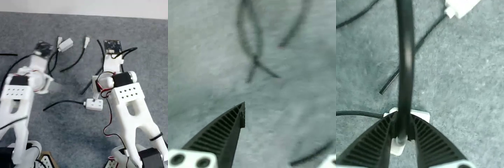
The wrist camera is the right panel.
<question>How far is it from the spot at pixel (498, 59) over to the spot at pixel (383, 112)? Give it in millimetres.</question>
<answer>approximately 157 millimetres</answer>
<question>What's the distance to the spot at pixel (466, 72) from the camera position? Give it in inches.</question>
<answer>approximately 8.1 inches</answer>
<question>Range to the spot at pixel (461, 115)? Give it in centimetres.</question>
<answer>approximately 20.7 centimetres</answer>
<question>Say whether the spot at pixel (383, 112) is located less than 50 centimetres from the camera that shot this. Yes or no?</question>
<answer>yes</answer>
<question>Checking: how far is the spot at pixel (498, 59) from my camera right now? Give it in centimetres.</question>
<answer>approximately 20.3 centimetres</answer>
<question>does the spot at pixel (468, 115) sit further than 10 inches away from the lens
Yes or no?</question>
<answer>no</answer>
